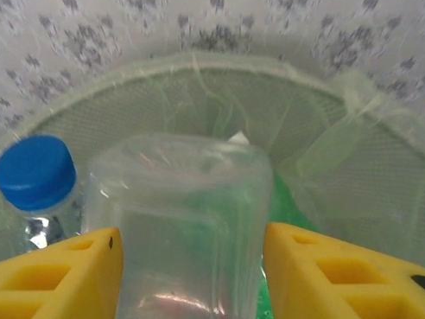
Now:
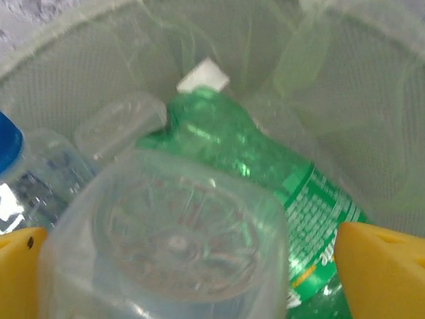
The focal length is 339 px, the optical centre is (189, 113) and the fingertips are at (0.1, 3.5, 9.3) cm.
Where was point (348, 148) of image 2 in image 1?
[355, 236]
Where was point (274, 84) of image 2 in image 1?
[296, 164]
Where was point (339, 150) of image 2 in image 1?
[346, 237]
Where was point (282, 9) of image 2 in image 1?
[320, 103]
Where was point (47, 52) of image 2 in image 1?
[102, 97]
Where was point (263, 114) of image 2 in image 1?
[279, 189]
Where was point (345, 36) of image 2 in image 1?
[373, 138]
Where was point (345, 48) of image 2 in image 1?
[370, 148]
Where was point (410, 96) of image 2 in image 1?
out of view
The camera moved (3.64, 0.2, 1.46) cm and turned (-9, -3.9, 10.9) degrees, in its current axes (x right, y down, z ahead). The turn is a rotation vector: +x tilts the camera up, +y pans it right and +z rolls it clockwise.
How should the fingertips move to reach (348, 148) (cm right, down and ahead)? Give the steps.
In image 1: (355, 236)
Lens distortion: small
Without the rotation = (355, 236) rotated by (9, 3.9, -10.9) degrees = (393, 147)
Shift in x = 393 - 348 = 45 px
Pixels from centre = 393 - 189 = 204 px
Depth = (focal length · move right - pixels from centre · move ahead) / shift = (339 · 3.64 - 204 · 1.46) / 45 = (1233.96 - 297.84) / 45 = 936.12 / 45 = 20.8 cm
Right of the camera = (x - centre x) · depth / focal length = (348 - 189) · 20.8 / 339 = 9.8 cm
Down from the camera = (y - centre y) · depth / focal length = (148 - 113) · 20.8 / 339 = 2.1 cm
From the fingertips = (right, down, depth) - fingertips = (9.8, 2.1, 20.8) - (0.1, 3.5, 9.3) = (9.7, -1.4, 11.5) cm
Between the fingers? no
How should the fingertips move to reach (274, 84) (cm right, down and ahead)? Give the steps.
In image 1: (296, 164)
Lens distortion: small
Without the rotation = (296, 164) rotated by (9, 3.9, -10.9) degrees = (324, 88)
Shift in x = 324 - 274 = 50 px
Pixels from centre = 324 - 189 = 135 px
Depth = (focal length · move right - pixels from centre · move ahead) / shift = (339 · 3.64 - 135 · 1.46) / 50 = (1233.96 - 197.1) / 50 = 1036.86 / 50 = 20.7 cm
Right of the camera = (x - centre x) · depth / focal length = (274 - 189) · 20.7 / 339 = 5.2 cm
Down from the camera = (y - centre y) · depth / focal length = (84 - 113) · 20.7 / 339 = -1.8 cm
From the fingertips = (right, down, depth) - fingertips = (5.2, -1.8, 20.7) - (0.1, 3.5, 9.3) = (5.1, -5.3, 11.4) cm
Between the fingers? no
